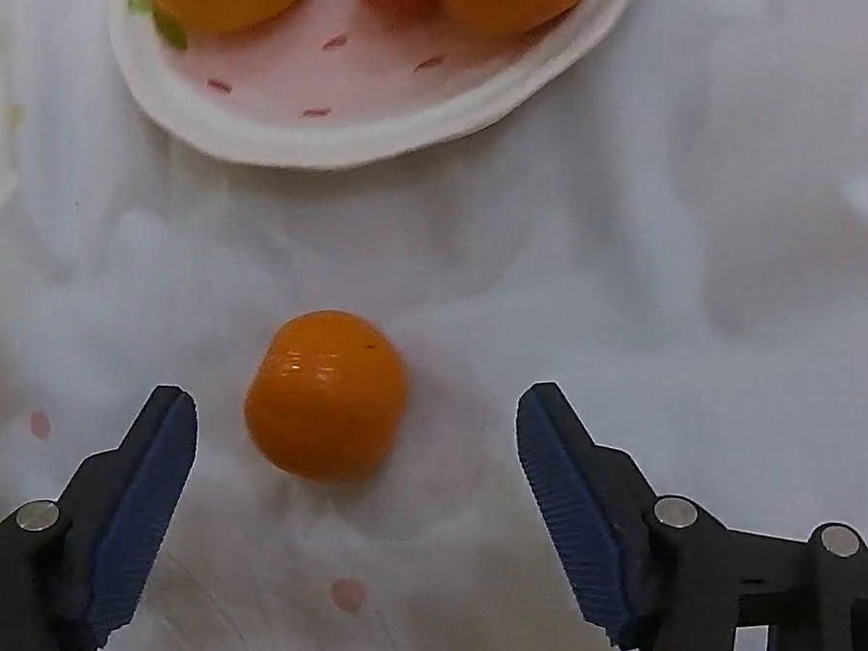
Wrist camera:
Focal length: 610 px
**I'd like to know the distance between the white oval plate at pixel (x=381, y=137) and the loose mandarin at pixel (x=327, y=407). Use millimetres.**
about 68 mm

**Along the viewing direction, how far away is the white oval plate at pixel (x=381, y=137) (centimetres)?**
about 15.3 cm

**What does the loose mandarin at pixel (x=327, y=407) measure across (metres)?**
about 0.037 m

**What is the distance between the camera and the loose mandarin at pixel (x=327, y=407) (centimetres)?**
about 13.6 cm

